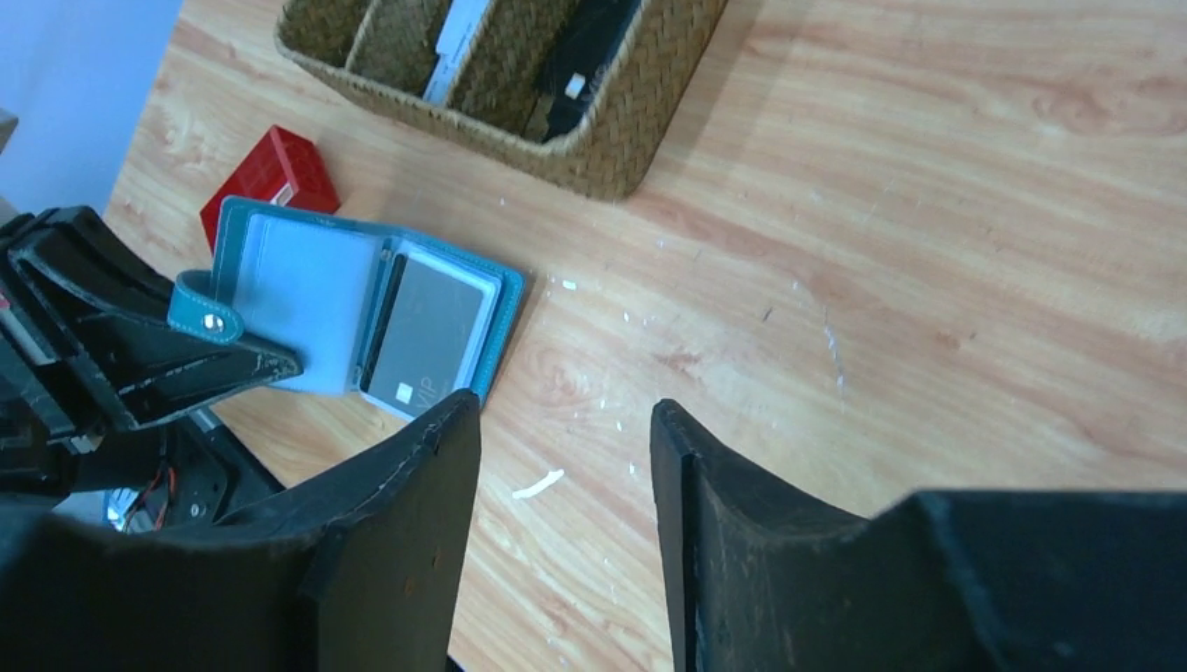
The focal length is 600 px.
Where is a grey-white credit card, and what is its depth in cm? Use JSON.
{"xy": [430, 336], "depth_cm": 32.8}
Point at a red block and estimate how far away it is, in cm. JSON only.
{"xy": [282, 175], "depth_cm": 41.1}
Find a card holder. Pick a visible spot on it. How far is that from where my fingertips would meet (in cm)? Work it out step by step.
Where the fingertips would meet: at (563, 405), depth: about 14.9 cm
Card holder: at (389, 307), depth: about 33.0 cm
Ahead = object depth - fingertip depth = 33.0 - 14.9 = 18.1 cm
Right of the fingertips: about -10.3 cm
Down from the fingertips: about -3.2 cm
Distance = sqrt(ahead^2 + right^2 + down^2) = sqrt(18.1^2 + (-10.3)^2 + (-3.2)^2) = 21.1 cm
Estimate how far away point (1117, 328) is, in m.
0.212
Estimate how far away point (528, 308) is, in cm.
33.2
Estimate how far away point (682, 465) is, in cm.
9.7
